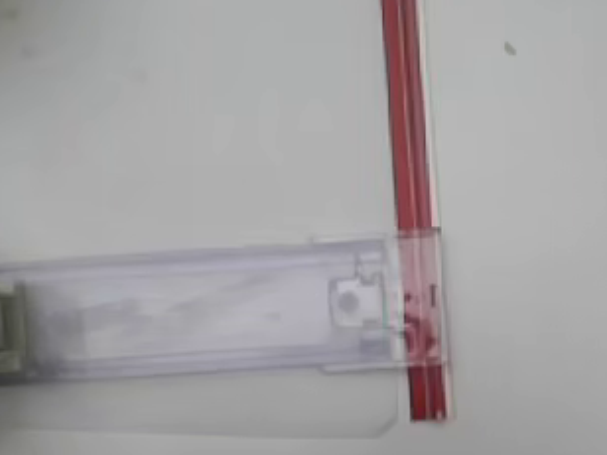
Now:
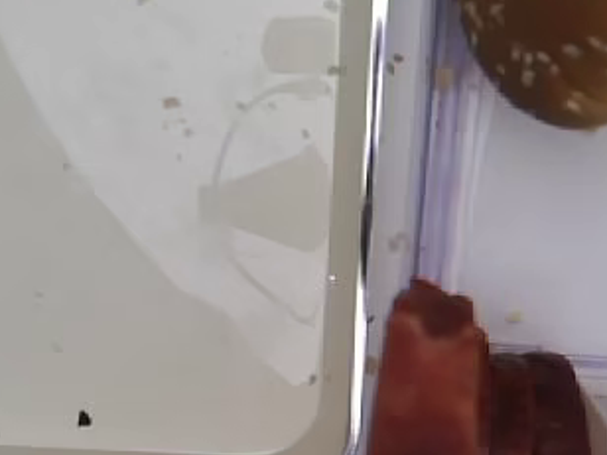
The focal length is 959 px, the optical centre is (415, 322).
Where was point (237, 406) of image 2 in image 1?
out of view
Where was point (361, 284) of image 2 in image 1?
out of view
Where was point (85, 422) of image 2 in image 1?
out of view
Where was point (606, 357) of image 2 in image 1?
[9, 264]
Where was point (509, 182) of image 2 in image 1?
out of view
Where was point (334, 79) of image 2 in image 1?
out of view
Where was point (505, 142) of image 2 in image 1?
out of view
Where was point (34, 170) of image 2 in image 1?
out of view
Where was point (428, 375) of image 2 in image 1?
out of view
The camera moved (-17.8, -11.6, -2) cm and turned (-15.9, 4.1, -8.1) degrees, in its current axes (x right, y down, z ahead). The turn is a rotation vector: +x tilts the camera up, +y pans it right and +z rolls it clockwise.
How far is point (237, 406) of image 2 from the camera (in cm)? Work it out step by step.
In image 1: out of view, so can't triangulate
Depth ≈ 26.5 cm
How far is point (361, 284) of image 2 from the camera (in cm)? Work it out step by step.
In image 1: out of view, so can't triangulate
Depth ≈ 23.7 cm
